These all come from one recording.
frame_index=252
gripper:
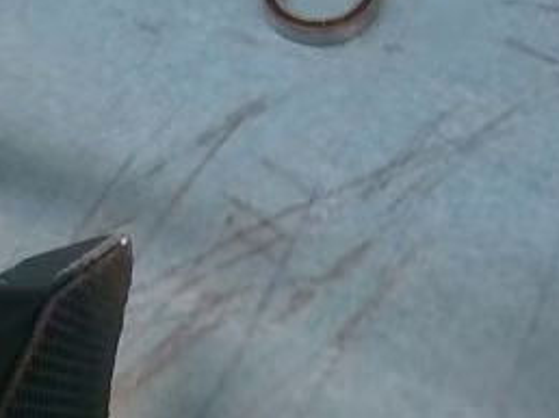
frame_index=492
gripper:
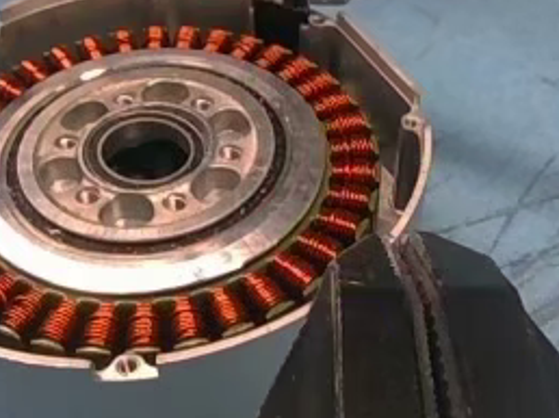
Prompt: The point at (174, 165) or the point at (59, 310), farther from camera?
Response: the point at (174, 165)

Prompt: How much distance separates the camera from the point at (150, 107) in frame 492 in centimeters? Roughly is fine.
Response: 15 centimeters

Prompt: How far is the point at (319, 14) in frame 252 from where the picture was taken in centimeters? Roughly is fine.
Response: 15 centimeters

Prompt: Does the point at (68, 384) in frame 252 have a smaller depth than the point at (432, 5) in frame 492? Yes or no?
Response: yes

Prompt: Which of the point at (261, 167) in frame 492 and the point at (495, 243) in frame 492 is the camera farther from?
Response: the point at (495, 243) in frame 492

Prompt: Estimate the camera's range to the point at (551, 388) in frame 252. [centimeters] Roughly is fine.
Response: 12 centimeters

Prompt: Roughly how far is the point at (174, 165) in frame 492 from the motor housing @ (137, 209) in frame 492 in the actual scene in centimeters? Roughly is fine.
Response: 2 centimeters

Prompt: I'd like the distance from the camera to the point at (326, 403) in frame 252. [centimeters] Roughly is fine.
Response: 12 centimeters

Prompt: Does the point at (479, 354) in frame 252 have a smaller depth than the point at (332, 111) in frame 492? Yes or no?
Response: yes

